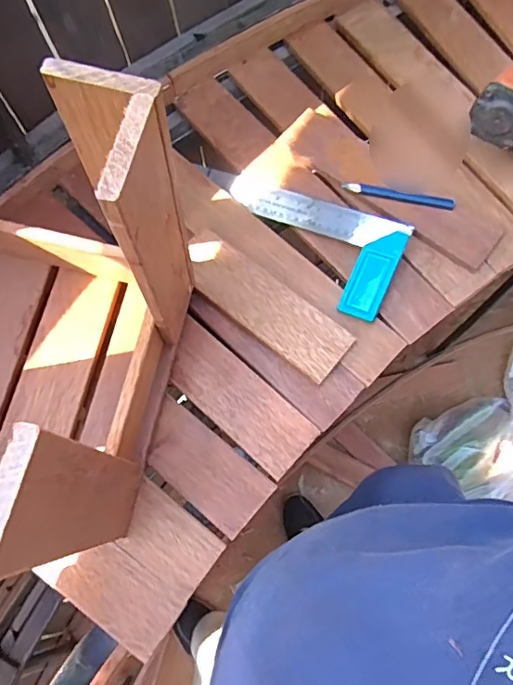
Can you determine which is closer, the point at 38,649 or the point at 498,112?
the point at 498,112

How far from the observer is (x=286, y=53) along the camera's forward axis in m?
0.701

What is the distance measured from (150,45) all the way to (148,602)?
2.065ft

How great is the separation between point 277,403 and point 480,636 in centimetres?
31.8

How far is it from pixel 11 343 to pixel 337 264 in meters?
0.350

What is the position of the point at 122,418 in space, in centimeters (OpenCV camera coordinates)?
(-11.2, 6.3, 43.0)

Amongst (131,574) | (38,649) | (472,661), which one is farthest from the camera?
(38,649)

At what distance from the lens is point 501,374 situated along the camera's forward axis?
4.579ft

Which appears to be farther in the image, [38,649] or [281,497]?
[281,497]

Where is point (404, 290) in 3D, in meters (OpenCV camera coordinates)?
(0.160, -0.057, 0.560)

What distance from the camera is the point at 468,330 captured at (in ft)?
4.502

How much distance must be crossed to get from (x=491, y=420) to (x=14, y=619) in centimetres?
115.3

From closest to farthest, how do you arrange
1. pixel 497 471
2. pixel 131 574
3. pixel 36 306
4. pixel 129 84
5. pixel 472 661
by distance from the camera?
pixel 472 661 → pixel 129 84 → pixel 131 574 → pixel 36 306 → pixel 497 471

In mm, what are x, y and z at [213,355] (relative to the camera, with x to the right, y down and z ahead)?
(-45, 13, 535)

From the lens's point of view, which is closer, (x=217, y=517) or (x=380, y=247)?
(x=217, y=517)

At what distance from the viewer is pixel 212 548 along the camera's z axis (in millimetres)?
473

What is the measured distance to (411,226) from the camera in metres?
0.545

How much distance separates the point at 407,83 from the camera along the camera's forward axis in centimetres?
65.4

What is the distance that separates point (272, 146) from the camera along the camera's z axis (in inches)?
24.50

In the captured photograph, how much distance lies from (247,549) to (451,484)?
884 mm

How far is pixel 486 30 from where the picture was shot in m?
0.706

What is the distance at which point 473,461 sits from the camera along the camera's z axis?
4.123 feet

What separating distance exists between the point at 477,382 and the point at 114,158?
1332mm
